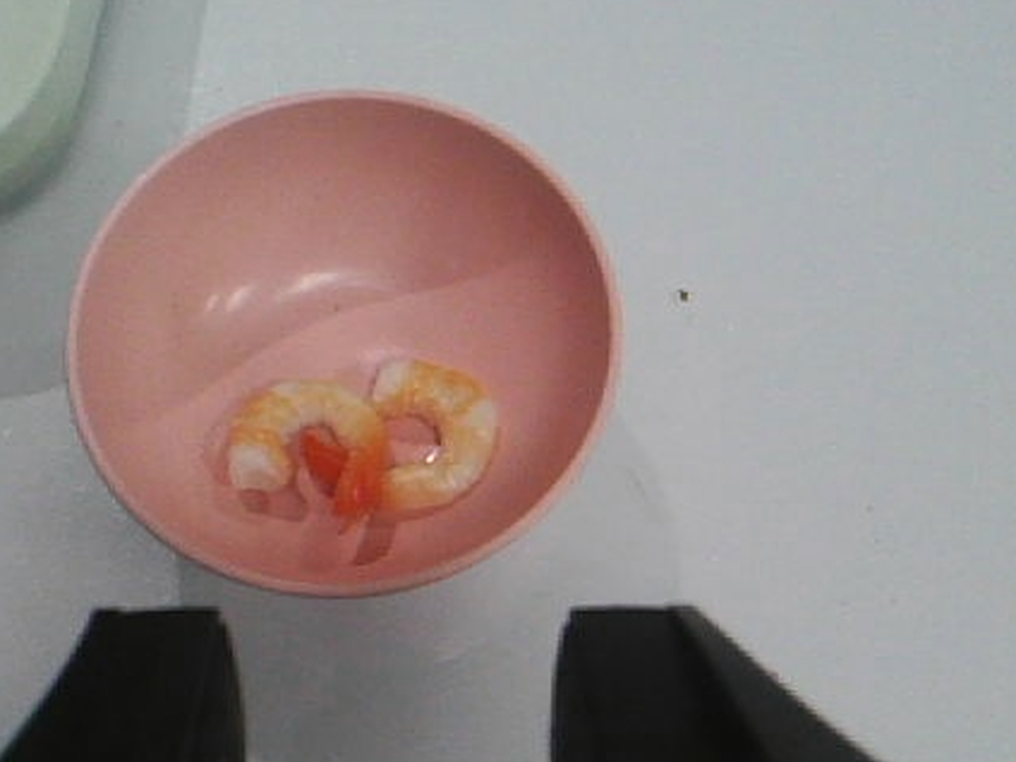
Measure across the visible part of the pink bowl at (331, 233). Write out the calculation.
Physical size ≈ 13.3 cm
Edges: (68, 345), (617, 345)
Size in pixels = 617 − 68 = 549 px
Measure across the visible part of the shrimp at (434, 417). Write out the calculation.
Physical size ≈ 4.0 cm
Edges: (434, 365), (434, 506)
Size in pixels = 506 − 365 = 141 px
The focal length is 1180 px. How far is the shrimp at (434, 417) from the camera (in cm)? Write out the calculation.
Distance from the camera = focal length × physical size ÷ size in pixels = 1180 × 4.0 ÷ 141 = 33.5 cm
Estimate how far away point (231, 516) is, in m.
0.309
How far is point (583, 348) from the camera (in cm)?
29.7
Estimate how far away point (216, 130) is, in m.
0.308
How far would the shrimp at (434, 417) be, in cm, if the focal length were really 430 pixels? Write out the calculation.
Distance from the camera = focal length × physical size ÷ size in pixels = 430 × 4.0 ÷ 141 = 12.2 cm
